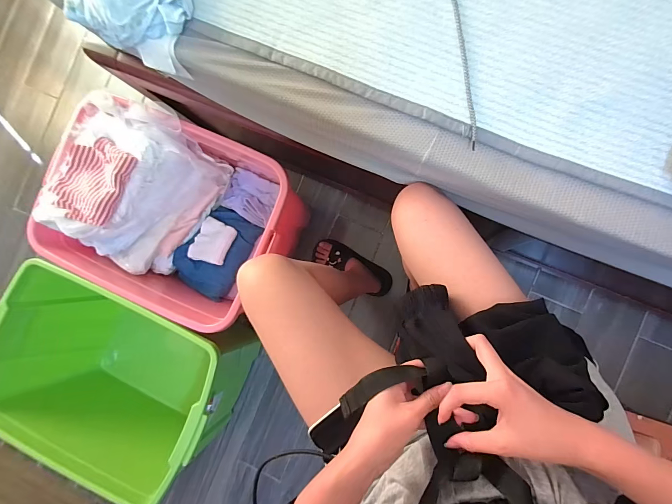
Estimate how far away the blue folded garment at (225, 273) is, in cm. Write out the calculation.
Edges: (238, 214), (191, 288)
Physical size ~ 23.2 cm
Size in the image = sqrt((238 - 191)**2 + (288 - 214)**2) = 88 px
Focal length ~ 330 px
Distance = focal length * physical size / size in the image = 330 * 23.2 / 88 = 87.0 cm
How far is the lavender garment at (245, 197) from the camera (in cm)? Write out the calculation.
Edges: (228, 186), (274, 207)
Physical size ~ 13.9 cm
Size in the image = sqrt((274 - 228)**2 + (207 - 186)**2) = 51 px
Distance = focal length * physical size / size in the image = 330 * 13.9 / 51 = 89.9 cm
